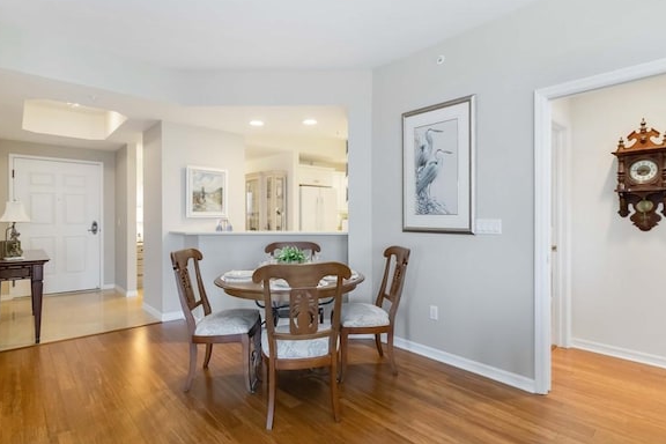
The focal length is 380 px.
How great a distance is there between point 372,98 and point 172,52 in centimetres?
185

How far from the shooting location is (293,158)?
6.38 meters

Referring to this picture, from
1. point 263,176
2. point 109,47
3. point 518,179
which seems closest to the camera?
point 518,179

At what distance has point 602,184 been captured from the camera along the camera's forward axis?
3.34 m

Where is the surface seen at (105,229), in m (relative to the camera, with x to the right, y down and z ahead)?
(-3.73, 0.13, 6.34)

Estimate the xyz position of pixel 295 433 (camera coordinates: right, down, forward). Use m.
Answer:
(-0.20, 1.15, 2.08)

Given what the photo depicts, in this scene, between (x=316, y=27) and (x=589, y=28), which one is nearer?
(x=589, y=28)

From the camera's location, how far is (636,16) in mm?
2166

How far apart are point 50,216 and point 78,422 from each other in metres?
4.72

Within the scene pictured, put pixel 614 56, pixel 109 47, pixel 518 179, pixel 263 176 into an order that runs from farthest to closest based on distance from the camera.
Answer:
1. pixel 263 176
2. pixel 109 47
3. pixel 518 179
4. pixel 614 56

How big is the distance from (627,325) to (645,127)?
163cm

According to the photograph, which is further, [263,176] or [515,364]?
[263,176]

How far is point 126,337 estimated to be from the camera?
3.79 metres

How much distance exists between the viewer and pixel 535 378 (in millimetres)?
2557

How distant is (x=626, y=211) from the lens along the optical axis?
10.4 feet

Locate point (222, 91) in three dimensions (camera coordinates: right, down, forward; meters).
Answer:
(-1.10, -1.30, 3.88)

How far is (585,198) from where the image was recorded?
11.3 feet

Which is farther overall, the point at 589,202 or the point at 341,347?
the point at 589,202

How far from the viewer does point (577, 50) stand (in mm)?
2399

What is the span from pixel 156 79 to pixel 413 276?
3055 millimetres

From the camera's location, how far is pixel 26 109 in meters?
5.13

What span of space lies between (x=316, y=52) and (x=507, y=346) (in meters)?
2.83

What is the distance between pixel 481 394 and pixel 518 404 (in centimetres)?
23
